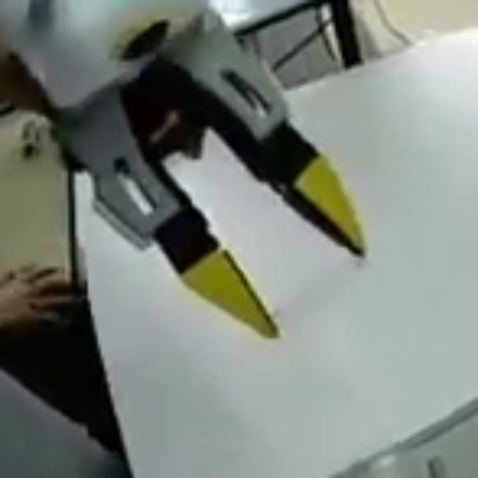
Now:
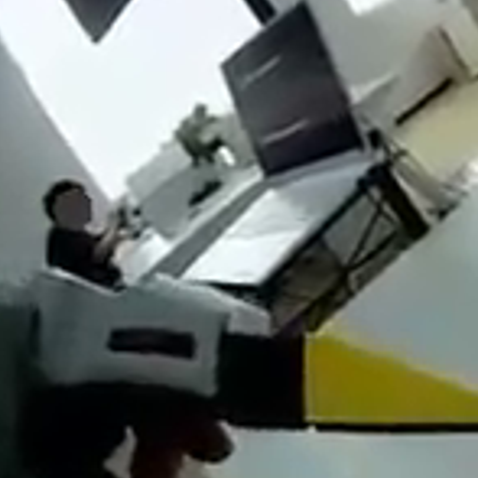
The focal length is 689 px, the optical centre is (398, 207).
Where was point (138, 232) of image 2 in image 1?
out of view
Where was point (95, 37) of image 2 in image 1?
out of view
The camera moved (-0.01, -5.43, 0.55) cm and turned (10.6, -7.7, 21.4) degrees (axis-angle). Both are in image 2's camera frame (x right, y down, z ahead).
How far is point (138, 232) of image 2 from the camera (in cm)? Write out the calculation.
In image 1: out of view, so can't triangulate
Depth ≈ 302.1 cm
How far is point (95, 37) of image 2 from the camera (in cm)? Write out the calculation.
In image 1: out of view, so can't triangulate
Depth ≈ 106.3 cm
